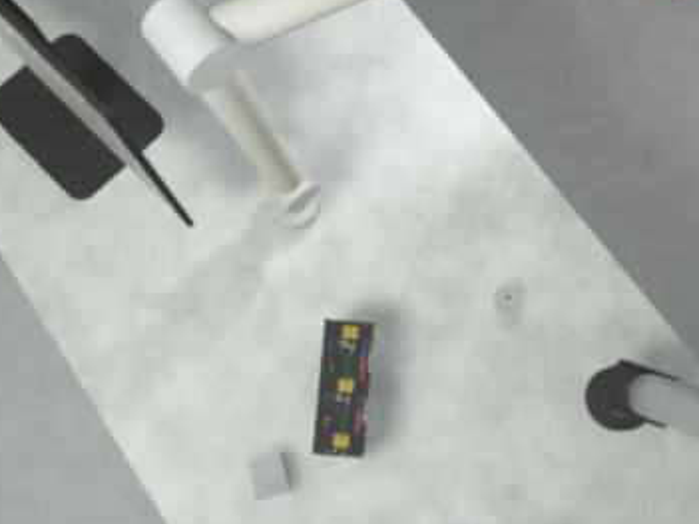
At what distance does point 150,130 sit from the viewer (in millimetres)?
1200

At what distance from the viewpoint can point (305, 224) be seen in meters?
1.154

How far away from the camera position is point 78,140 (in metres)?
1.198

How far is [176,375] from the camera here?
3.728 ft

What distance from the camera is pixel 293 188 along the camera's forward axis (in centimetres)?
103.9

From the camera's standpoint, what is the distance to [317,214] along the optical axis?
3.820ft

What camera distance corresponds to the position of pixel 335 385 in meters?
1.037

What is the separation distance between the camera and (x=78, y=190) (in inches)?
46.56
